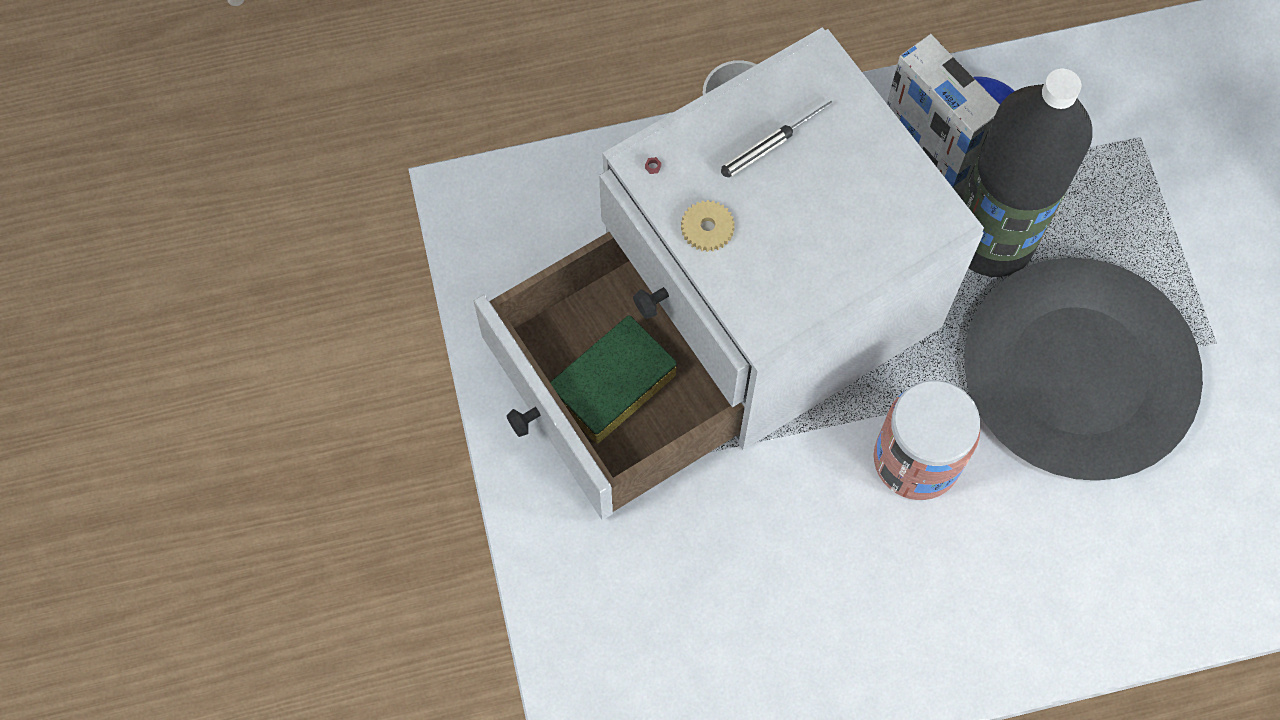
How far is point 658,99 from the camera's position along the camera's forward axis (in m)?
2.672

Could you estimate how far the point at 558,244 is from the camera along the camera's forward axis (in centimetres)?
174.0

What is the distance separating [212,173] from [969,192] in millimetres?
1393

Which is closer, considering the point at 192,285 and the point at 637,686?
the point at 637,686

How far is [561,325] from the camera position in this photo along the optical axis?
66.78 inches

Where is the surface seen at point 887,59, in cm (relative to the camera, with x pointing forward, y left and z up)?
(269.7, -39.1, 47.5)

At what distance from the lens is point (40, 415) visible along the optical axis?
8.166ft

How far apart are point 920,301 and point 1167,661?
408 mm

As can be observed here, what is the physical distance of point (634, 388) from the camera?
1.636 m

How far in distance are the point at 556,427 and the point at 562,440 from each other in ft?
0.057

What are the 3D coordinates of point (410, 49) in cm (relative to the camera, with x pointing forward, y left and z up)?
(270.4, 36.3, 49.2)

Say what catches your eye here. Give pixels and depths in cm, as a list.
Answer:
- jar (927, 439): 154.1 cm
- screwdriver (764, 146): 151.5 cm

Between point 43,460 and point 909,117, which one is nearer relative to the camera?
point 909,117

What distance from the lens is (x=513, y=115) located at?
8.734ft

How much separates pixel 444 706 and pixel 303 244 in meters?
0.735

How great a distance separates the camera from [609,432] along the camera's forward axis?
1.650 m

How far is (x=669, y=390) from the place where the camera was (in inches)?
65.82

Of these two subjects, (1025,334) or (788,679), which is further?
(1025,334)
